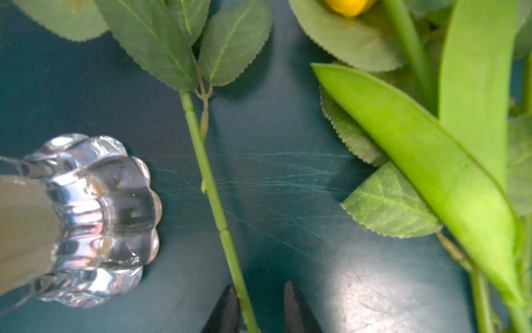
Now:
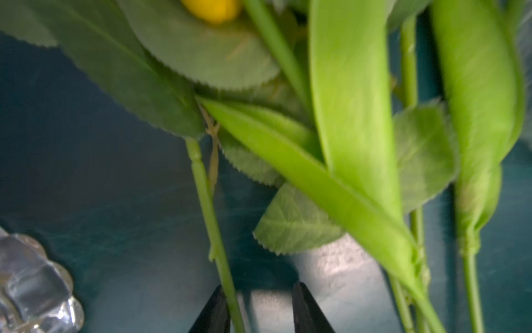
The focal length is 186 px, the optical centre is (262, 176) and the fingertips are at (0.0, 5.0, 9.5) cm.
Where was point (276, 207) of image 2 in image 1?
[377, 181]
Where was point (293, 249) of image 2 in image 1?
[383, 228]
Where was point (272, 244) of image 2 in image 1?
[364, 216]
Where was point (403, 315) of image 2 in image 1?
out of view
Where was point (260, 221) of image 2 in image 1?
[353, 192]
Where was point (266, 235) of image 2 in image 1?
[359, 206]
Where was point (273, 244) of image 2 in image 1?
[364, 217]
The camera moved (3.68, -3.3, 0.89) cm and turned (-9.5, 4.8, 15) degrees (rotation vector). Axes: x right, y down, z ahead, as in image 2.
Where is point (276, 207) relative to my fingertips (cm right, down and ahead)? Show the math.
Match in image 1: (377, 181)
Lens distortion: small
Corrected for the turn = (377, 181) rotated by (9.5, -4.8, -15) degrees = (352, 123)
Parallax in y = 123 - 207 = -84 px
Pixels from centre = 123 - 176 = -53 px
Depth = (focal length * move down - pixels from centre * move ahead) / parallax = (186 * (-3.3) - (-53) * 0.89) / (-84) = (-613.8 - (-47.17)) / (-84) = -566.63 / (-84) = 6.7 cm
Right of the camera = (x - centre x) * depth / focal length = (276 - 262) * 6.7 / 186 = 0.5 cm
Down from the camera = (y - centre y) * depth / focal length = (207 - 176) * 6.7 / 186 = 1.1 cm
From the fingertips = (right, down, depth) - fingertips = (0.5, 1.1, 6.7) - (0.0, 5.0, 9.5) = (0.5, -3.9, -2.8) cm
Between the fingers? no
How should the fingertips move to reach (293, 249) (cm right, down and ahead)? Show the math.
Match in image 1: (383, 228)
Lens distortion: small
Corrected for the turn = (383, 228) rotated by (9.5, -4.8, -15) degrees = (365, 166)
Parallax in y = 166 - 249 = -83 px
Pixels from centre = 166 - 176 = -10 px
Depth = (focal length * move down - pixels from centre * move ahead) / parallax = (186 * (-3.3) - (-10) * 0.89) / (-83) = (-613.8 - (-8.9)) / (-83) = -604.9 / (-83) = 7.3 cm
Right of the camera ~ 1.2 cm
Down from the camera ~ 2.6 cm
From the fingertips = (right, down, depth) - fingertips = (1.2, 2.6, 7.3) - (0.0, 5.0, 9.5) = (1.2, -2.4, -2.2) cm
Between the fingers? no
